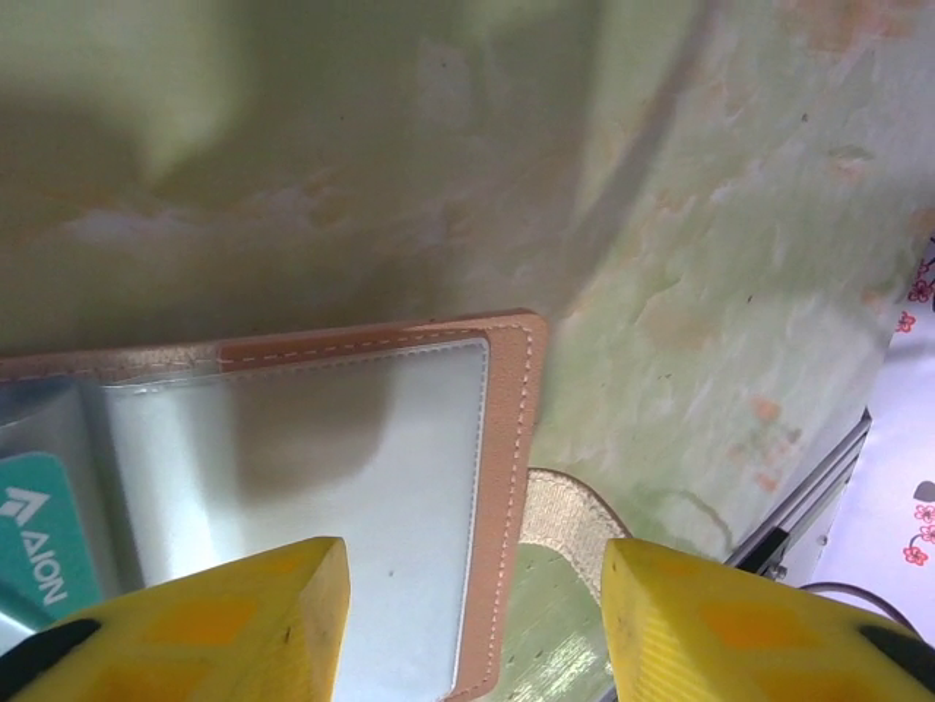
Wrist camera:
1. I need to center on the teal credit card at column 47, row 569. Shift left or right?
left
